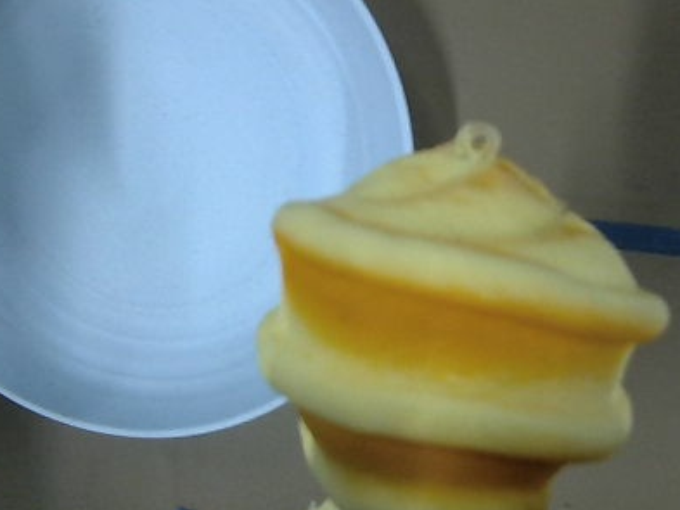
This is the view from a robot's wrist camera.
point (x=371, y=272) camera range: 10.4 cm.
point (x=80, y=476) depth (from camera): 35.7 cm.
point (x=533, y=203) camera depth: 11.5 cm.
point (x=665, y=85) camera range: 26.9 cm.
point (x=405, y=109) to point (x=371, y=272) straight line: 16.5 cm.
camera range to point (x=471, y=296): 10.4 cm.
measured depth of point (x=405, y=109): 26.1 cm.
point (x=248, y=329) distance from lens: 31.4 cm.
